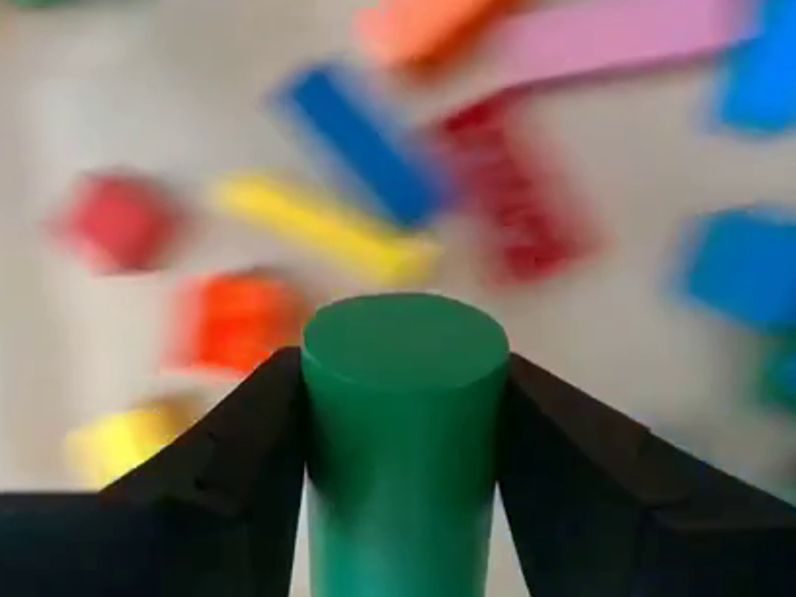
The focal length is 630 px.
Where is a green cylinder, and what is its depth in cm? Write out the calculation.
Pixel: (404, 352)
Endpoints: (313, 454), (492, 454)
Apparent span = 492 - 313 = 179 px
Real span ~ 2.6 cm
Depth = focal length * real span / apparent span = 630 * 2.6 / 179 = 9.2 cm
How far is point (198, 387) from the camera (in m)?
0.26
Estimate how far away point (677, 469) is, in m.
0.07
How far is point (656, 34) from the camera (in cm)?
21.1
